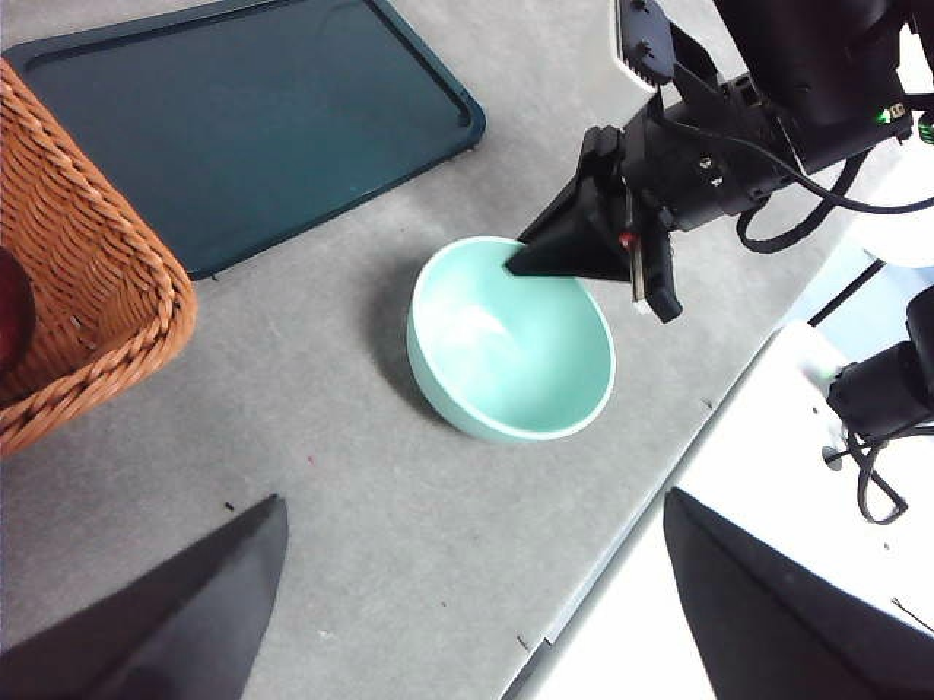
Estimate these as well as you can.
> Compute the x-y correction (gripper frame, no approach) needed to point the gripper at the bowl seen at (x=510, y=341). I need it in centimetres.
1.9 cm right; 7.0 cm down.
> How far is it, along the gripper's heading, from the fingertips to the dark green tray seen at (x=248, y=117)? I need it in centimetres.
32.5 cm.
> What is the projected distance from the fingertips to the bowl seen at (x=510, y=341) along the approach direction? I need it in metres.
0.288 m.
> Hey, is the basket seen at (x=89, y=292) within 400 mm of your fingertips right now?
Yes.
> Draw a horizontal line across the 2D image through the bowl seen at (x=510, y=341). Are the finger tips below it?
Yes.
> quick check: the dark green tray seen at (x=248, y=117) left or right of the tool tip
Left.
